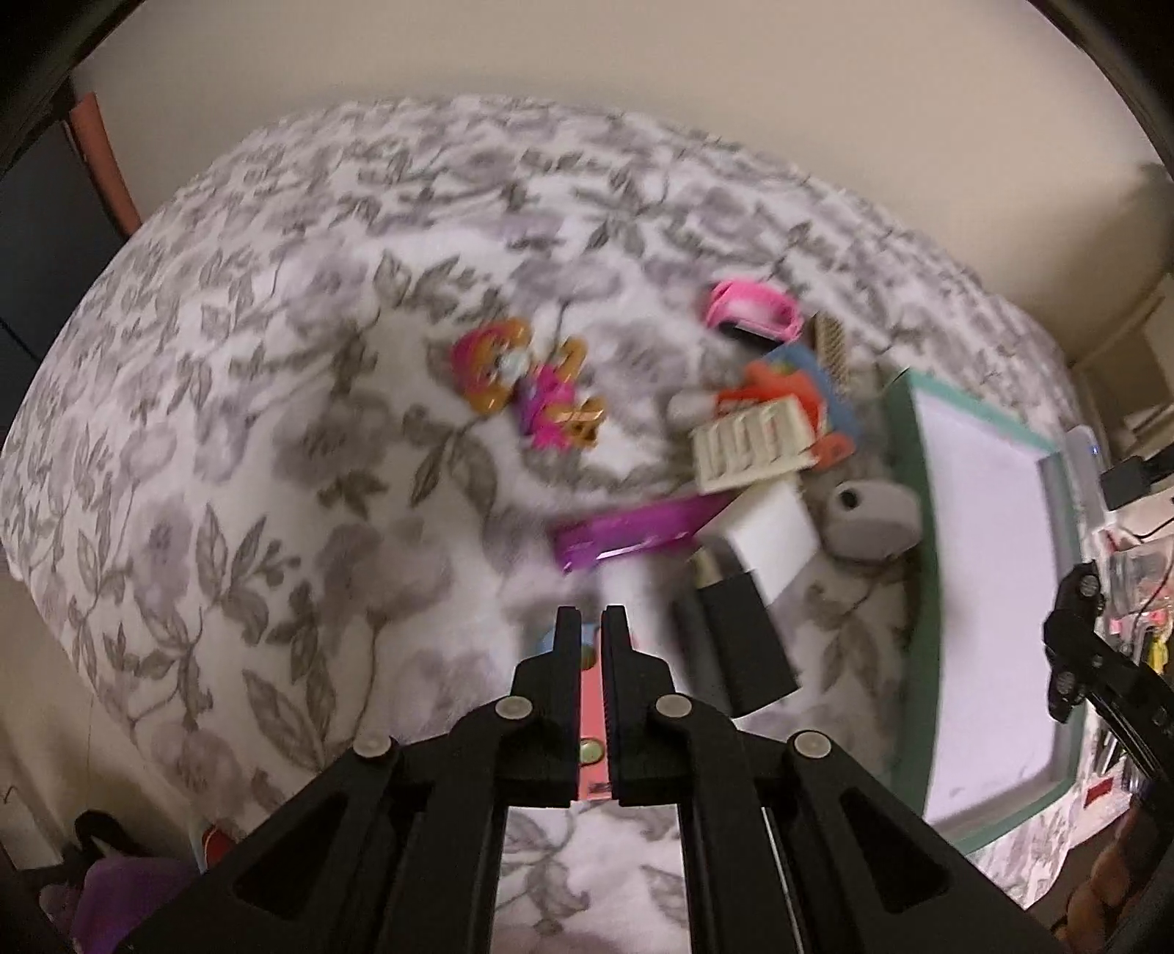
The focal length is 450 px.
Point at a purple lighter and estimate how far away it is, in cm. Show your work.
Position in the image: (658, 525)
Edges: (640, 506), (651, 550)
Apparent size = √((651 - 640)² + (550 - 506)²) = 45 px
Physical size ≈ 1.9 cm
Depth = focal length × physical size / apparent size = 450 × 1.9 / 45 = 19.0 cm
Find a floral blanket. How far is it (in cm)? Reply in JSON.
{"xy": [266, 531], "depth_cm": 18.2}
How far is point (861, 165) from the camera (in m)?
0.322
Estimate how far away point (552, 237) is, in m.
0.263
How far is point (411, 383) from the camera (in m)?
0.216
